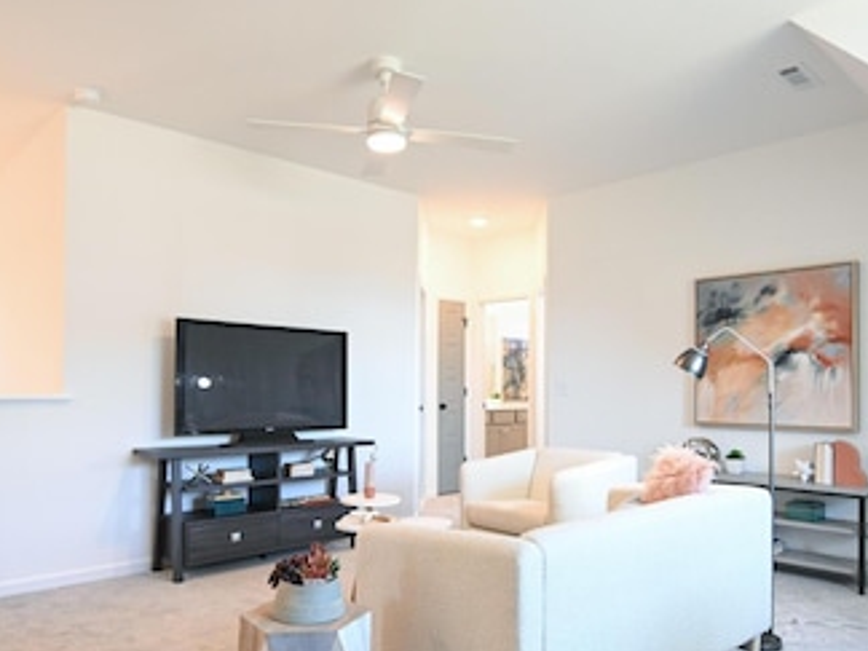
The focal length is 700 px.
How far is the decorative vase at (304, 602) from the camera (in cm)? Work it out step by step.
Endpoints: (271, 611), (347, 603)
True size ≈ 18.8 cm
Size in the image = √((347 - 271)² + (611 - 603)²) = 76 px
Distance from the camera = focal length · true size / size in the image = 700 · 18.8 / 76 = 173.2 cm
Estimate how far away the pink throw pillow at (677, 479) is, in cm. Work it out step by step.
Endpoints: (643, 480), (715, 465)
True size ≈ 28.7 cm
Size in the image = √((715 - 643)² + (480 - 465)²) = 74 px
Distance from the camera = focal length · true size / size in the image = 700 · 28.7 / 74 = 271.5 cm
